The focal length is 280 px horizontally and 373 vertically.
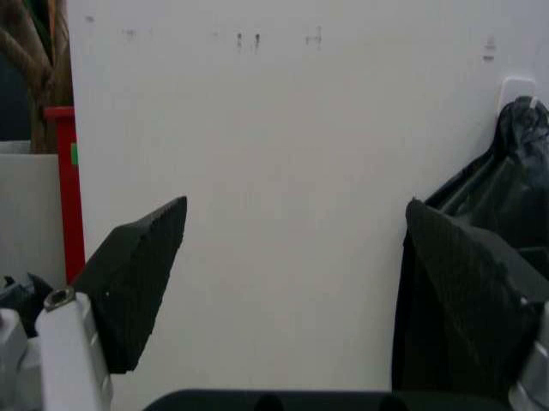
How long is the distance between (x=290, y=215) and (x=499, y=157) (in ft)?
1.118

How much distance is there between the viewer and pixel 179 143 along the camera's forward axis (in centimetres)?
49.3

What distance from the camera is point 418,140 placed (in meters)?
0.467

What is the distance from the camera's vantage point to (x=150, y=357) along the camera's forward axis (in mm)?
559

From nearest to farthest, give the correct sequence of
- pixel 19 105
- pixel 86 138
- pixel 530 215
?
1. pixel 530 215
2. pixel 86 138
3. pixel 19 105

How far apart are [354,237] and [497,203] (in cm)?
21.6

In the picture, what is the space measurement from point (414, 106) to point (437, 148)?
0.067 meters

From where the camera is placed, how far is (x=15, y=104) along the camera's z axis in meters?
0.903

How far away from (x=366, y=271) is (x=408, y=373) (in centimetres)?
15.9

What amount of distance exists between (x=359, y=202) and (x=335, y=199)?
0.139 ft

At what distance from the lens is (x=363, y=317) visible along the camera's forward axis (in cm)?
52.1

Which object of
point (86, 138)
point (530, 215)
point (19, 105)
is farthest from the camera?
point (19, 105)

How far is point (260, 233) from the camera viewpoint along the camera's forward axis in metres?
0.508

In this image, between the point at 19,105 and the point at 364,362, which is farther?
the point at 19,105

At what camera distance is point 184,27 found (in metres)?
0.462

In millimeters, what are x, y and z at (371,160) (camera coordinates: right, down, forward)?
(171, -62, 477)

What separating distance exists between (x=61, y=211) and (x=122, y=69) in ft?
1.374

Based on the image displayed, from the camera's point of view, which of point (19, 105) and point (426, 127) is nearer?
point (426, 127)

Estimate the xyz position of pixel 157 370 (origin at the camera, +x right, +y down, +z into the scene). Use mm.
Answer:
(-231, 246, 563)

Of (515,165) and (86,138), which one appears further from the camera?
(86,138)

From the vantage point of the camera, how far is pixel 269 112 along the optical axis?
0.475 m

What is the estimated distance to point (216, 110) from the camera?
1.576 feet

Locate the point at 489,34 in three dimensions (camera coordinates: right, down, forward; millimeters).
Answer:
(342, -205, 434)
